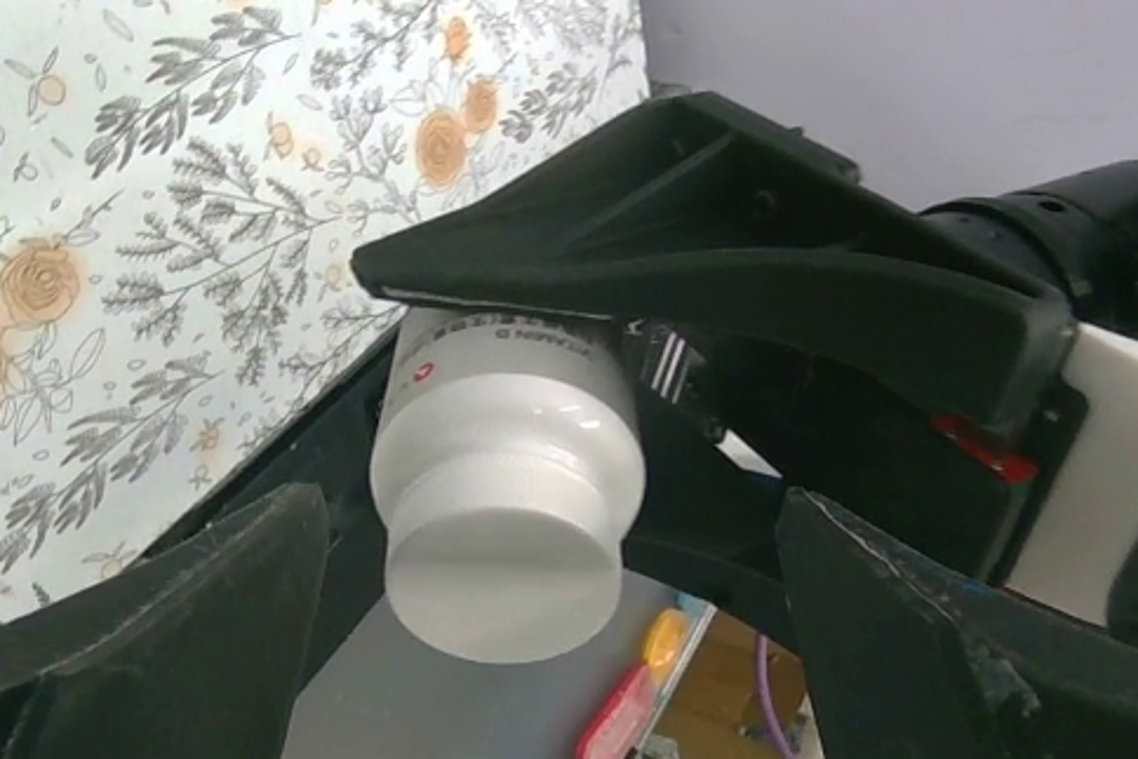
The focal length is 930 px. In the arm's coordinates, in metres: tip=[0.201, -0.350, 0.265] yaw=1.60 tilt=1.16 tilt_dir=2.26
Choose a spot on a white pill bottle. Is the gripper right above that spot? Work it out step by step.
White pill bottle: at (509, 471)
Where the gripper would land: (551, 509)
Gap right in the picture ≈ -0.004 m
Gap up in the picture ≈ 0.007 m
Picture right, in the arm's axes = (cos(yaw), sin(yaw)) = (cos(1.60), sin(1.60)) = (-0.029, 1.000)
Picture up, in the arm's axes = (-sin(yaw), cos(yaw)) = (-1.000, -0.029)
Move = gap right × picture right + gap up × picture up = -0.004 × (-0.029, 1.000) + 0.007 × (-1.000, -0.029) = (-0.007, -0.004) m
Target = tip + move = (0.201, -0.350) + (-0.007, -0.004) = (0.194, -0.354) m
Distance to move = √((-0.007)² + (-0.004)²) = 0.008 m
Lined up (within 0.02 m)? 0.008 < 0.02, so yes
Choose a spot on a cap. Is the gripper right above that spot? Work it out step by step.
Cap: at (501, 553)
Where the gripper would land: (551, 509)
Gap right in the picture ≈ -0.008 m
Gap up in the picture ≈ -0.005 m
Picture right, in the arm's axes = (cos(yaw), sin(yaw)) = (cos(1.60), sin(1.60)) = (-0.029, 1.000)
Picture up, in the arm's axes = (-sin(yaw), cos(yaw)) = (-1.000, -0.029)
Move = gap right × picture right + gap up × picture up = -0.008 × (-0.029, 1.000) + (-0.005) × (-1.000, -0.029) = (0.005, -0.008) m
Target = tip + move = (0.201, -0.350) + (0.005, -0.008) = (0.206, -0.358) m
Distance to move = √(0.005² + (-0.008)²) = 0.009 m
Lined up (within 0.02 m)? 0.009 < 0.02, so yes
